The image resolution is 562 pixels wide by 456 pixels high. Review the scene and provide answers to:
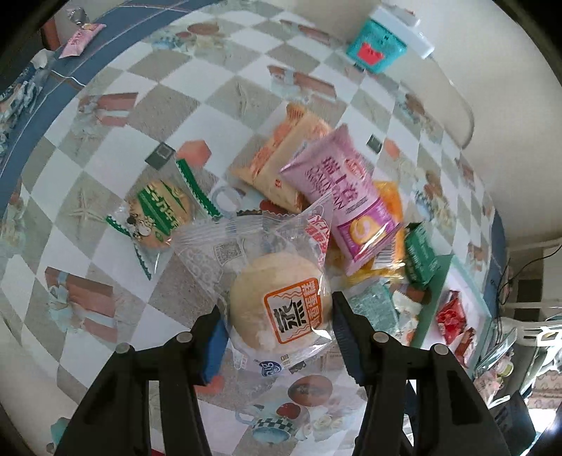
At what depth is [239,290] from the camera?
9.6cm

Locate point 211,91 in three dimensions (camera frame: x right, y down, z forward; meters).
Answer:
(-0.073, -0.158, 0.180)

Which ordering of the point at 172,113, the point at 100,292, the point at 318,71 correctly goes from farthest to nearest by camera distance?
1. the point at 318,71
2. the point at 172,113
3. the point at 100,292

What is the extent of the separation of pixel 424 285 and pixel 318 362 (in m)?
0.150

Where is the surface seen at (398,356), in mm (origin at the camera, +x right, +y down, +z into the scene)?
(43, 42, 62)

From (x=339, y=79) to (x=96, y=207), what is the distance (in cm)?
33.4

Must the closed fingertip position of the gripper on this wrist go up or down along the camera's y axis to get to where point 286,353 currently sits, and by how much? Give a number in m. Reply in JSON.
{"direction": "down", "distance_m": 0.021}

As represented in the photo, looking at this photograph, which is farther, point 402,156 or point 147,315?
point 402,156

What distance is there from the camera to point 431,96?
285 millimetres

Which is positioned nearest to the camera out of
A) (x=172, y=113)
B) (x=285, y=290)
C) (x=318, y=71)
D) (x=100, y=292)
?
(x=285, y=290)

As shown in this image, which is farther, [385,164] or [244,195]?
[385,164]

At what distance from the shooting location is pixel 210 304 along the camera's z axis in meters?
0.163

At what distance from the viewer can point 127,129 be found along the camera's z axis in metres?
0.150

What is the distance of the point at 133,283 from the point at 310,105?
0.256m

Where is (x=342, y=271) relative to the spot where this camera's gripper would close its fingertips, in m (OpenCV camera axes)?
(0.060, -0.006, 0.067)

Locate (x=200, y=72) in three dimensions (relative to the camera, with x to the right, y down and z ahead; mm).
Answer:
(-90, -193, 177)

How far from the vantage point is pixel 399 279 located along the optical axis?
217mm

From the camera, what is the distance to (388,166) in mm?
238

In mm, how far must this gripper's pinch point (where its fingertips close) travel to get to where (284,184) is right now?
84

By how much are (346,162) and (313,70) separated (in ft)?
0.652

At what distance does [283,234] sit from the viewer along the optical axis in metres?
0.107

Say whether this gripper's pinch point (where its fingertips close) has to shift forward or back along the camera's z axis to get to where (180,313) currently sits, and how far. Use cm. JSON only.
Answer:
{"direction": "forward", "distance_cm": 2.4}

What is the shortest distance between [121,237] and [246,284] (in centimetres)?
12.9

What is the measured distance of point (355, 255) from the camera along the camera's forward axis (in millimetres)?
161

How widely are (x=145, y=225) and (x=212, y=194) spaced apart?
0.203 ft

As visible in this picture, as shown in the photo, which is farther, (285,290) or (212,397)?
(212,397)

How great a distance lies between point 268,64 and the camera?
204 millimetres
